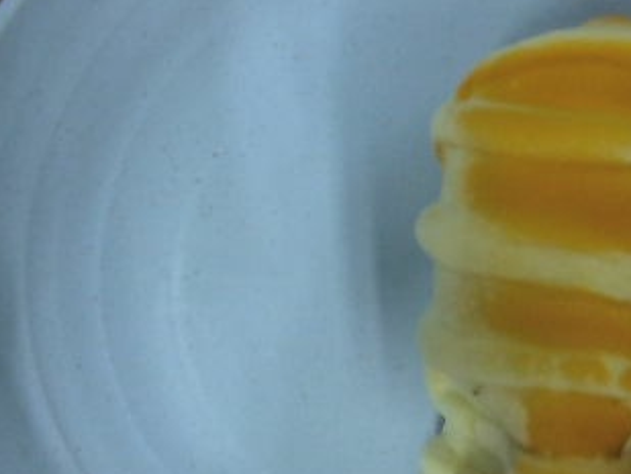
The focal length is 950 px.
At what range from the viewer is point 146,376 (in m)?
0.206

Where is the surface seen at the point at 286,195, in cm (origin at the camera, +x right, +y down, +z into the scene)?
(-0.6, -0.9, 19.6)

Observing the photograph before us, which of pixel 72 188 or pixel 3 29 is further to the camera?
pixel 72 188

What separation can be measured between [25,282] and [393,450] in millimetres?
84

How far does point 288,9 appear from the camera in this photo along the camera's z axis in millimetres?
185

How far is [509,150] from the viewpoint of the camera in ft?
0.501

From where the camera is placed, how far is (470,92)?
6.53 inches

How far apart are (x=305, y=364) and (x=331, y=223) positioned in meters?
0.031

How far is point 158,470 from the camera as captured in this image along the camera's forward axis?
20.8 cm

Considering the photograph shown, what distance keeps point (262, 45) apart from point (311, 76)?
1.1cm

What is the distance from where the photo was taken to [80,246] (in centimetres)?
19.7

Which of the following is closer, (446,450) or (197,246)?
(446,450)

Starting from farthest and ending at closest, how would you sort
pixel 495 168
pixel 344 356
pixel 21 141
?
pixel 344 356
pixel 21 141
pixel 495 168

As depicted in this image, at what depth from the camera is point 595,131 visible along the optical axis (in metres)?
0.147

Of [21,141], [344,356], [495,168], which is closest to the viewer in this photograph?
[495,168]

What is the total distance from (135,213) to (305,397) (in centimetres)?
5.3

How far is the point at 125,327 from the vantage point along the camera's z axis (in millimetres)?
203

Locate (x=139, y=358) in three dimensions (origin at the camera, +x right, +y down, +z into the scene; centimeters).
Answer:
(-3.6, 2.5, 20.5)

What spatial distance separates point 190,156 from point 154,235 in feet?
0.060

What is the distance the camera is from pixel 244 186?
196 mm

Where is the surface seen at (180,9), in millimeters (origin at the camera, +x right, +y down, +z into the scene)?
(-25, -43, 182)

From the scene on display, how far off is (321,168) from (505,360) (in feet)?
0.203

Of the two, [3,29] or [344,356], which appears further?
[344,356]
